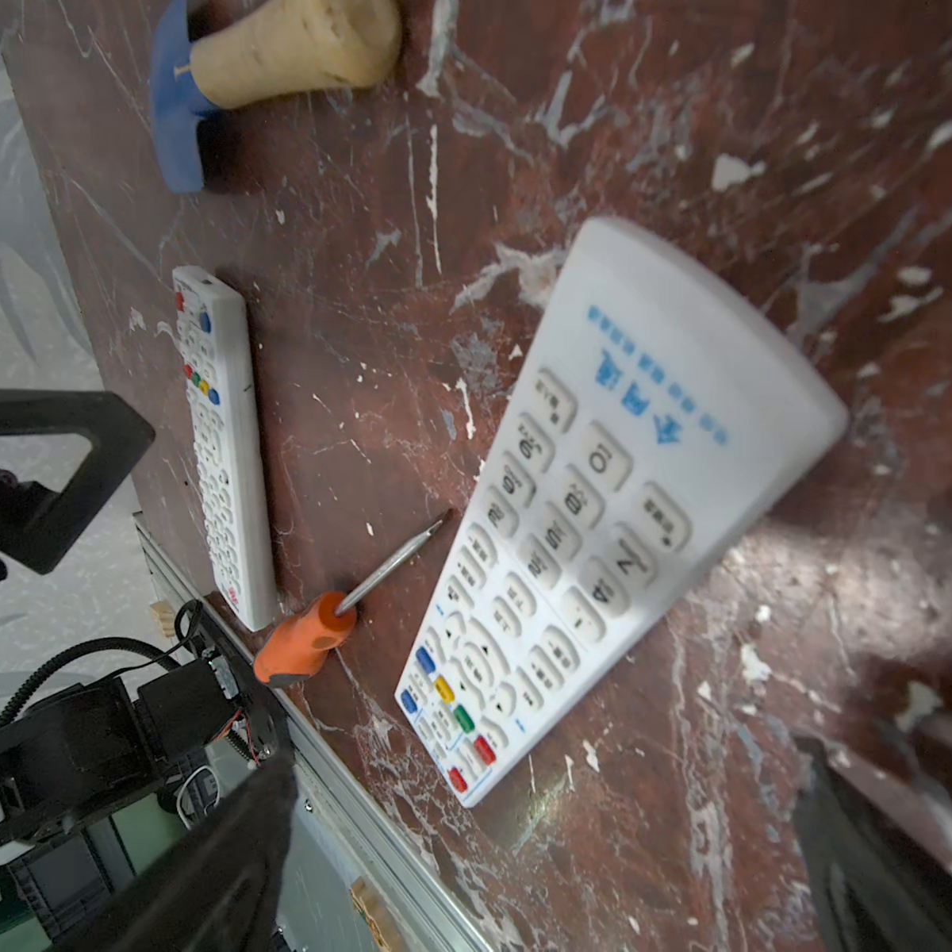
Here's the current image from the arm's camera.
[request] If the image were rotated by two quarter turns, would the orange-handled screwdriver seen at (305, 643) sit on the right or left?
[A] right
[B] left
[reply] A
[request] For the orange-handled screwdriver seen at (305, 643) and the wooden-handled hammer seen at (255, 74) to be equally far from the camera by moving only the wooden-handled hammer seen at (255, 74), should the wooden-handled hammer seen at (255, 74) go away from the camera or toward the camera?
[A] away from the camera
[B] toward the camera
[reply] A
